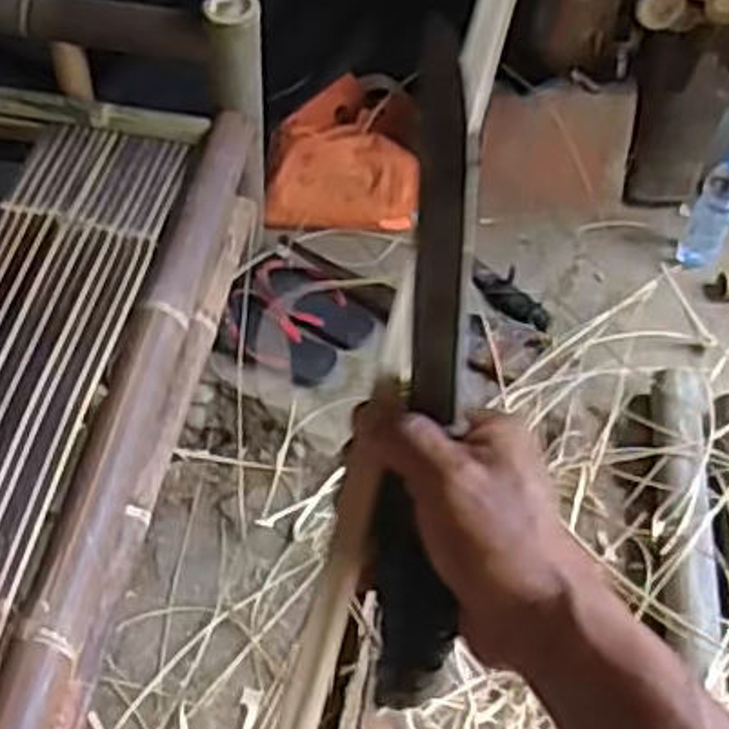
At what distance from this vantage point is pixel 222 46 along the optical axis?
1389 mm

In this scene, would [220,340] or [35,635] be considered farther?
[220,340]

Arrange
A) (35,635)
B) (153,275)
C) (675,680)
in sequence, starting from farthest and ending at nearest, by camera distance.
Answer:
(153,275) > (35,635) > (675,680)

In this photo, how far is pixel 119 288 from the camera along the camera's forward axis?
51.17 inches

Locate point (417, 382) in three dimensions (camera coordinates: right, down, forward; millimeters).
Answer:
(22, 8, 449)

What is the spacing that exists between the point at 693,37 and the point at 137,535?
1.061 metres

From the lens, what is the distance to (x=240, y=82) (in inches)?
56.56

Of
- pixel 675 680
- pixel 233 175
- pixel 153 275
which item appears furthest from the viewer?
pixel 233 175

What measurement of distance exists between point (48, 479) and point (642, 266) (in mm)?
1051

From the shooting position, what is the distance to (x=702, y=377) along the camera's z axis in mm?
1572

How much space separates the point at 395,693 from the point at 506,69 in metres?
1.307

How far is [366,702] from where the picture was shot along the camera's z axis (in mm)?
1299

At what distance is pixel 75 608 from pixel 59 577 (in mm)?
39

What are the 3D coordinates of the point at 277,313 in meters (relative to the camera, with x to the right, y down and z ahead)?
(-0.140, -0.078, 1.648)

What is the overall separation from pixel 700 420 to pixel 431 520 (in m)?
1.188

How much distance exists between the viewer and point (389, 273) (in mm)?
1715

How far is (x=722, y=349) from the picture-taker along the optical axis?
5.315 feet

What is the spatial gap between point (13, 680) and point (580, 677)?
2.647 feet

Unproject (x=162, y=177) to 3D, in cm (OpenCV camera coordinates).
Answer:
(-27.2, -24.9, 139.8)

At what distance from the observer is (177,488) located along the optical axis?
1520mm

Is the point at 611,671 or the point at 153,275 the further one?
the point at 153,275

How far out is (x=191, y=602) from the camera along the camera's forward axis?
4.649 ft

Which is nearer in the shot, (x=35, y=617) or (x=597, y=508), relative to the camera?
(x=35, y=617)
